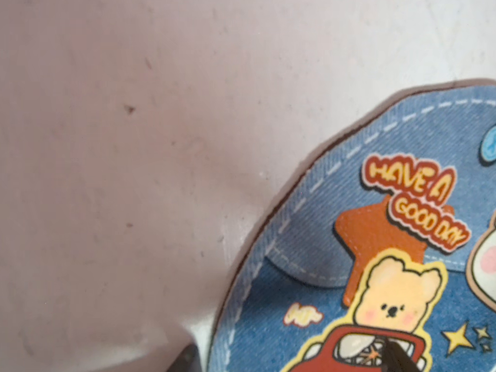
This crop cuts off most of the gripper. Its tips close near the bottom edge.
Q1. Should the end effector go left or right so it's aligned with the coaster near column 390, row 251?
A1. right

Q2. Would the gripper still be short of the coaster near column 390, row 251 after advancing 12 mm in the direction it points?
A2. yes

